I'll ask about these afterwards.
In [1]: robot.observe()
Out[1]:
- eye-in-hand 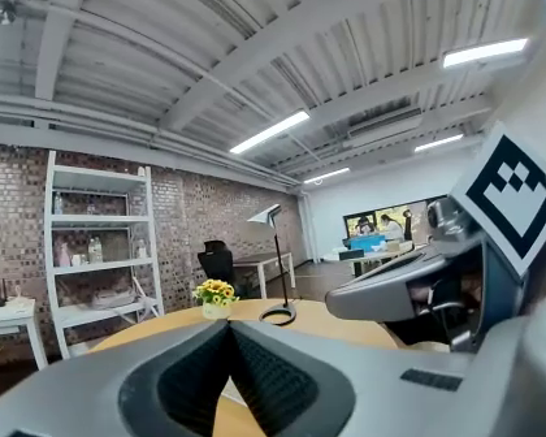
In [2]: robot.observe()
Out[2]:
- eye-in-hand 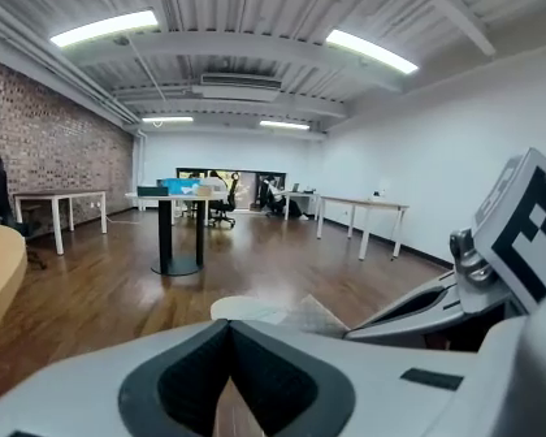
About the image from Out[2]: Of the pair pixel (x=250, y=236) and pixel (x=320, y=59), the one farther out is pixel (x=250, y=236).
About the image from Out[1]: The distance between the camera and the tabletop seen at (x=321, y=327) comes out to 0.66 m.
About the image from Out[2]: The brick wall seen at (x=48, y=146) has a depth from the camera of 1.70 m.
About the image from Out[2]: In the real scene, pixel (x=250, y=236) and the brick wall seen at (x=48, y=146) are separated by 3.79 m, point to point.
